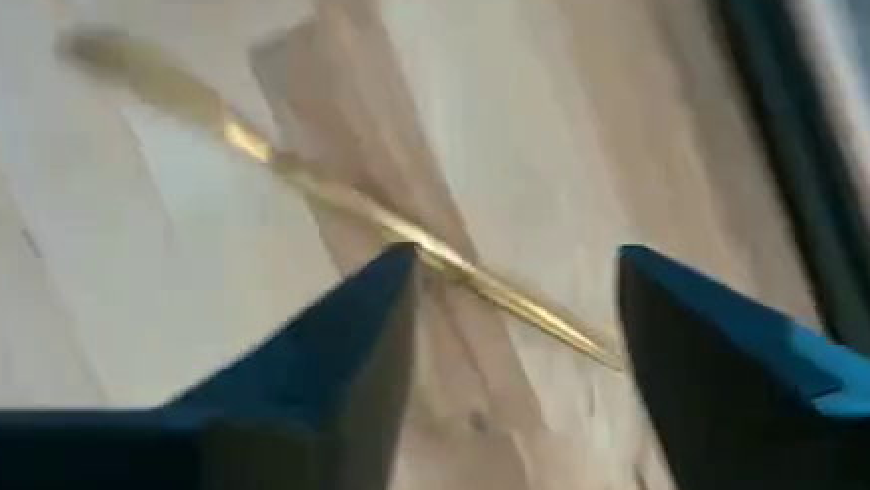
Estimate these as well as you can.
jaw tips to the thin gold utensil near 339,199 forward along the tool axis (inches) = 4
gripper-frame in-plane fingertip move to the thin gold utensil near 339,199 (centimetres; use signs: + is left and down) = 6, 3
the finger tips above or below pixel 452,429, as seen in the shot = above
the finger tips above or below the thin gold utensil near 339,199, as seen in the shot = below
